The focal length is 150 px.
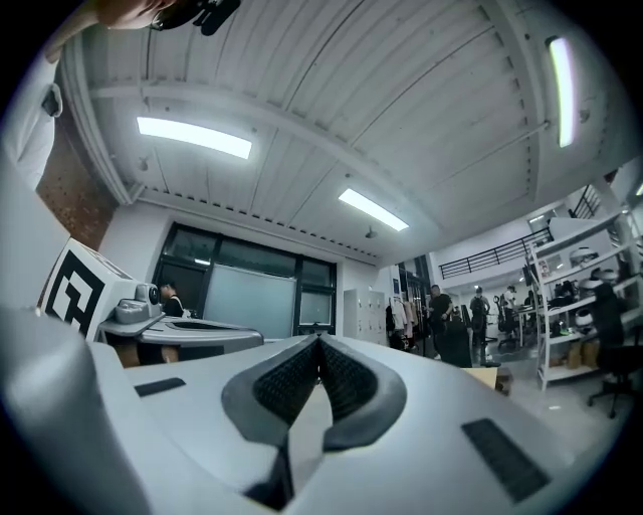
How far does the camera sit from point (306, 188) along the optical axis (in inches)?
75.00

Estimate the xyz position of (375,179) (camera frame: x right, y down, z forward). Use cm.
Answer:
(58.3, -85.5, 147.2)

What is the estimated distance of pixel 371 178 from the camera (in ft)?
4.802

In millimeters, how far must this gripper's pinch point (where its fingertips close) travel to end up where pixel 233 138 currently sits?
1474

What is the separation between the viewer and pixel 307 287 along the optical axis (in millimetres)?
3112

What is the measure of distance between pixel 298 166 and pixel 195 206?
185.8cm

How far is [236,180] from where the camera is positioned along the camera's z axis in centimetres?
173.3

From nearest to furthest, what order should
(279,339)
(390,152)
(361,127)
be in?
1. (361,127)
2. (390,152)
3. (279,339)

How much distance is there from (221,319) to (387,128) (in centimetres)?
329.8

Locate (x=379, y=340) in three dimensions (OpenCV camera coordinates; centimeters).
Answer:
(117.7, 163.4, 274.7)

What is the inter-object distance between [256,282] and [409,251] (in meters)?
3.290

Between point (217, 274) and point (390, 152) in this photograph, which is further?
point (217, 274)

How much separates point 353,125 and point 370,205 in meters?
0.851

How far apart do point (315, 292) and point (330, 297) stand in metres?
0.373

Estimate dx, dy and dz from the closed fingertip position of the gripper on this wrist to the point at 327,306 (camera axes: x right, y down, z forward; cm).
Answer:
(14.3, 97.4, 313.7)

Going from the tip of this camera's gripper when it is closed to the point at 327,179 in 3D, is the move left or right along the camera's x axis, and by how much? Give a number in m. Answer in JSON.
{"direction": "right", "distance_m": 0.084}

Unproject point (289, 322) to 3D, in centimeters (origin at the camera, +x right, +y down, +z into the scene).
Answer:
(-58.2, 118.7, 271.7)

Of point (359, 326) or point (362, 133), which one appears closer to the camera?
point (362, 133)

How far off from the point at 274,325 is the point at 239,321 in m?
0.620

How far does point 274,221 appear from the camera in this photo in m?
2.634

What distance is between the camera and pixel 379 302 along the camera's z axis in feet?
9.931

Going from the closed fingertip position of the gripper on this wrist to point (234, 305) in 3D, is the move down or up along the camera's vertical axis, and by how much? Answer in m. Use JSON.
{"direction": "down", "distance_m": 0.720}

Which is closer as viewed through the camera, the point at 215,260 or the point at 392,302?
the point at 215,260

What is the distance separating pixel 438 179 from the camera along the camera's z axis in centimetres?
151.6

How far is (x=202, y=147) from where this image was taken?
1.216 metres

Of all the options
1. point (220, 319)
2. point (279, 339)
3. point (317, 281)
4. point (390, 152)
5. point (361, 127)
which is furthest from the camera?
point (317, 281)

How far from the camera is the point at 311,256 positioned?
334.9 cm
